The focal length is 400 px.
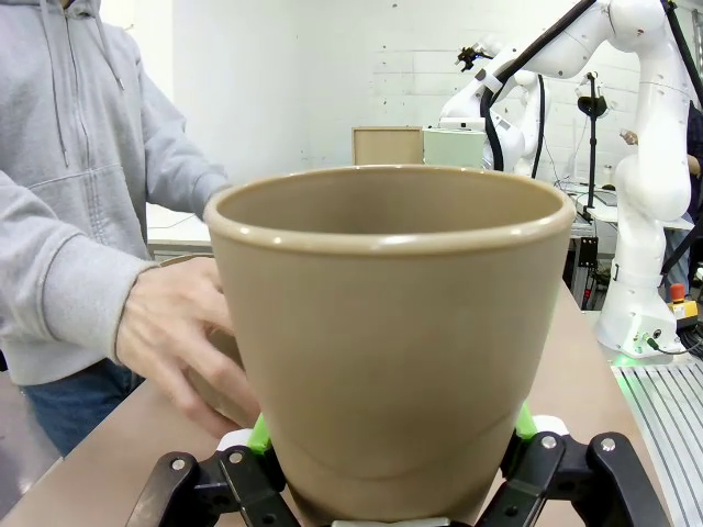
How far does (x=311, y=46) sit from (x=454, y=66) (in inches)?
51.00

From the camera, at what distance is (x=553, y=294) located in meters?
0.068

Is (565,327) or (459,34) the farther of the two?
(459,34)

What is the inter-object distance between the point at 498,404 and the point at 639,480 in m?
0.042

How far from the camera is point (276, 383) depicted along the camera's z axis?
0.236 ft

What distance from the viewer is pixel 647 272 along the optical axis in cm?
64.9

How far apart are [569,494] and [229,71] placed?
8.199 ft

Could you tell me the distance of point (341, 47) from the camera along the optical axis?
3.193 meters

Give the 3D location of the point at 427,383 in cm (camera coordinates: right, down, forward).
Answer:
(1.2, 1.9, 6.3)

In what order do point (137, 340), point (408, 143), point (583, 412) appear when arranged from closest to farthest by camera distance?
point (137, 340) → point (583, 412) → point (408, 143)

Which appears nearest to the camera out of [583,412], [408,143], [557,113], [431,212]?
[431,212]

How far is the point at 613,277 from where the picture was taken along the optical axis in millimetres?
715

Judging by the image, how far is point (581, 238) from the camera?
1845mm

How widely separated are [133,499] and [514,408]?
0.362 metres

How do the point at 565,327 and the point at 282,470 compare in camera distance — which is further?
the point at 565,327

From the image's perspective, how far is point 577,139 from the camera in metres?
2.586

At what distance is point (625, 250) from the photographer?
2.209 ft

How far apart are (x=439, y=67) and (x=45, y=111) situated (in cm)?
336.1

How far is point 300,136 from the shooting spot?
338.4 centimetres

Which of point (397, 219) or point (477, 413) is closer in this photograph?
point (477, 413)

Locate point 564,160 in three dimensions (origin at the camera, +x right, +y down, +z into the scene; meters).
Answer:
(1.609, -0.837, 2.662)

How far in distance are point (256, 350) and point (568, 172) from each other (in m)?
3.184

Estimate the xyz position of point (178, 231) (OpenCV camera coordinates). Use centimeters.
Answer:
(-57.3, -12.9, 121.4)
